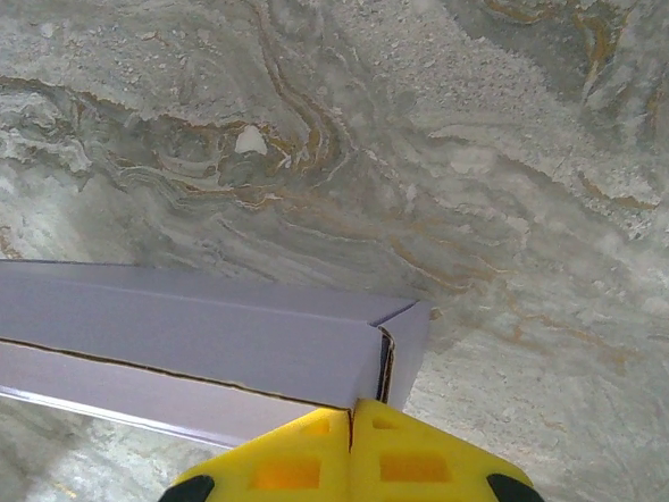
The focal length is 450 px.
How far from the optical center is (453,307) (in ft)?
0.809

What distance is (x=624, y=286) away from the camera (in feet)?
0.730

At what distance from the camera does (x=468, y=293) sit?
0.801ft

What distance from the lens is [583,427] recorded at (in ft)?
0.752

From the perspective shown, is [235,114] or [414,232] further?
[235,114]

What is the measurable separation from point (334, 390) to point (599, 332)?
0.188m

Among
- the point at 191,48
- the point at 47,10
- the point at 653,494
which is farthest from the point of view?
the point at 47,10

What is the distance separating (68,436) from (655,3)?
45.2cm

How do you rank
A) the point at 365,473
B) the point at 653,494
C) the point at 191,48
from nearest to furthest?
the point at 365,473, the point at 653,494, the point at 191,48

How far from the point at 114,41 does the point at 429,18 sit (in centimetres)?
21.1

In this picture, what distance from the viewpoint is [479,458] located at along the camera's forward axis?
0.067m

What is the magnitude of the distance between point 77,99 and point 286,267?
0.637 ft

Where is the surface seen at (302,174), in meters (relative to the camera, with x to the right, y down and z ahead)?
(-0.019, -0.046, 0.269)

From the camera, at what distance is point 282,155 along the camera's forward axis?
0.894 feet

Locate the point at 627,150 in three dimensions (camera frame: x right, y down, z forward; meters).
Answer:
(0.149, -0.051, 0.221)

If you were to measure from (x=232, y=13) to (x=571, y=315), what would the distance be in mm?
268

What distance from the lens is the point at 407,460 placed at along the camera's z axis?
7.1 cm

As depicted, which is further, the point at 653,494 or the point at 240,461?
the point at 653,494

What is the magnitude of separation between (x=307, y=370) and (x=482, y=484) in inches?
2.22

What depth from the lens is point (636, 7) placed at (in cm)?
21.8

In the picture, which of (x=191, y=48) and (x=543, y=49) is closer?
(x=543, y=49)

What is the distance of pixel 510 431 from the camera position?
9.44 inches

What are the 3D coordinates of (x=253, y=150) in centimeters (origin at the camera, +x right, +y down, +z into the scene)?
(-5.0, -6.2, 27.8)
